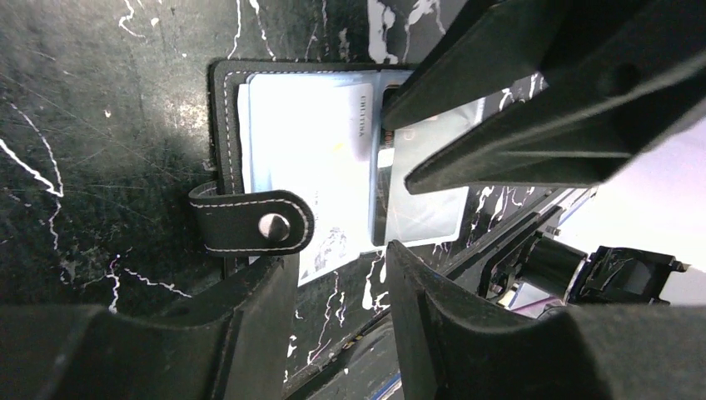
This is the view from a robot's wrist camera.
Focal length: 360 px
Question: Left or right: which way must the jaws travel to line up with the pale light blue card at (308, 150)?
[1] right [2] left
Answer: 2

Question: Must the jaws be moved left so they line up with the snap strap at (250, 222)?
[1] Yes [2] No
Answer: 1

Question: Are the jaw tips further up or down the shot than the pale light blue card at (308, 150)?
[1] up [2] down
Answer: 2

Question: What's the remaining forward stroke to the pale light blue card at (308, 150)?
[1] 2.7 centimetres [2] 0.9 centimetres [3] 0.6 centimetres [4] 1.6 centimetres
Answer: 1

